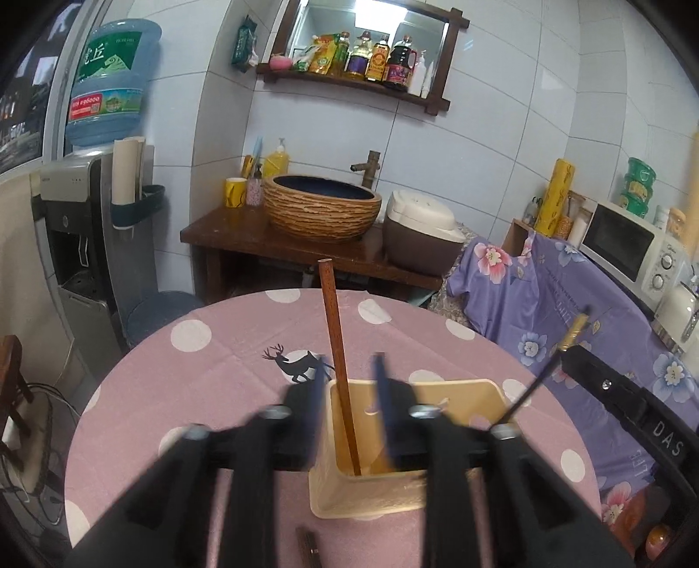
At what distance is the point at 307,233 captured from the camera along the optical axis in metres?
0.737

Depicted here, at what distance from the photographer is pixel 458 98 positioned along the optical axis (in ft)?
2.742

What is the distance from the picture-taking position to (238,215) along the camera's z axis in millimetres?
843

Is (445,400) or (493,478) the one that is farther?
(445,400)

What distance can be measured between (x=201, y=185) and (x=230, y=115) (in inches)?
11.63

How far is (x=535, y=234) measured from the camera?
93.1 cm

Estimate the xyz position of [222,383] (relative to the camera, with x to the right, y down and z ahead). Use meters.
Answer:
(-0.167, 0.118, 0.307)

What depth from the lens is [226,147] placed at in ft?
2.634

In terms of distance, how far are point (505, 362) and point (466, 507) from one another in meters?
0.530

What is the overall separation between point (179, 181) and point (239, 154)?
371 mm

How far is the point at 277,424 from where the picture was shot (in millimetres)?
71

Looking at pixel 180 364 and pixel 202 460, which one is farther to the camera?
pixel 180 364

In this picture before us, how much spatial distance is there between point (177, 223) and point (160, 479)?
2.905ft

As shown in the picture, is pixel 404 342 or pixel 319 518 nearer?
pixel 319 518

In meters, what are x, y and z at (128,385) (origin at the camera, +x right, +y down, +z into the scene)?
(-0.293, 0.122, 0.247)

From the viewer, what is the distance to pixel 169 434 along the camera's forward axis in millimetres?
221

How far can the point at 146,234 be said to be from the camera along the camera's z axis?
68.5 cm

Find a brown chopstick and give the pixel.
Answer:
(339, 376)
